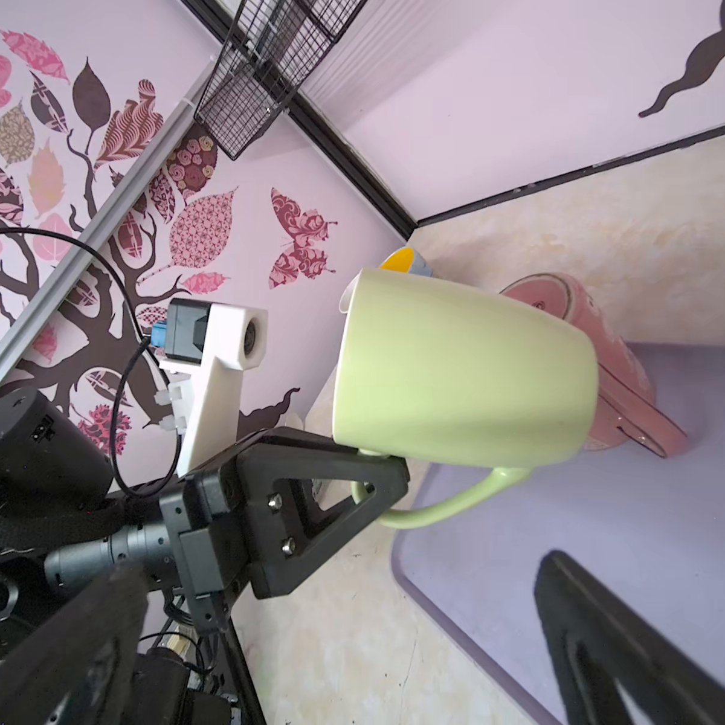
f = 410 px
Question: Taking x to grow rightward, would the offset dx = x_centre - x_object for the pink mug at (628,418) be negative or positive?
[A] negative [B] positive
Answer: A

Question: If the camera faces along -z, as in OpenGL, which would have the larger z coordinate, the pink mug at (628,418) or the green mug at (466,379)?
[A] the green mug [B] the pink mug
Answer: A

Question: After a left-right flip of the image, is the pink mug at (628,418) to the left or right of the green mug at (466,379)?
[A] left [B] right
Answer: A

